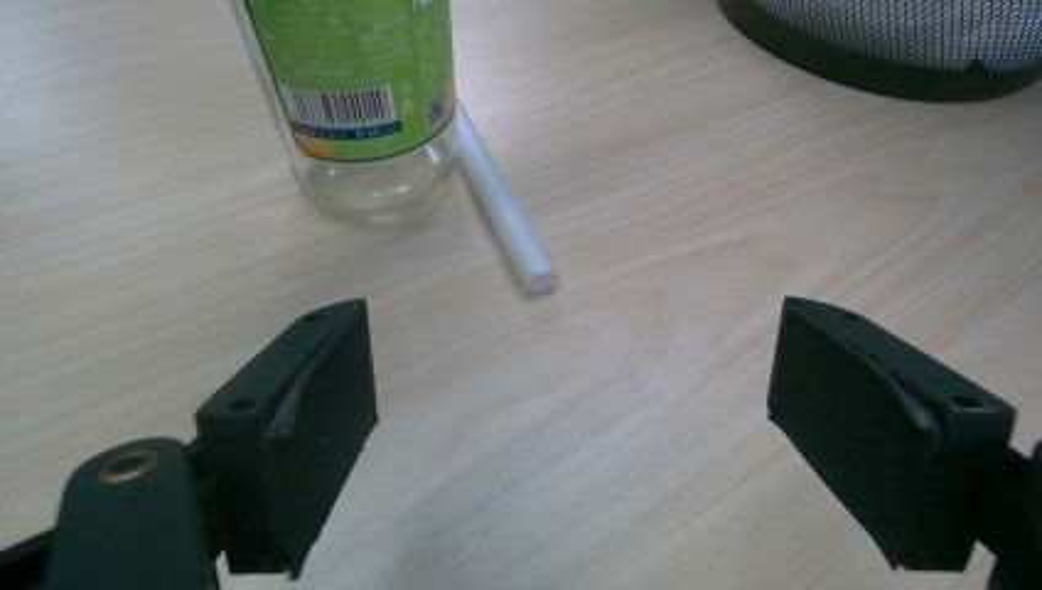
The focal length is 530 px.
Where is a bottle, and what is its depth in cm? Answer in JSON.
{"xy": [352, 55], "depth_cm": 14.6}
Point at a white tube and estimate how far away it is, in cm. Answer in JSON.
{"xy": [519, 239], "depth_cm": 18.7}
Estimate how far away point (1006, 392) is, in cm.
16.9
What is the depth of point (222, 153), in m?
0.218
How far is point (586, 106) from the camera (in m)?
0.248
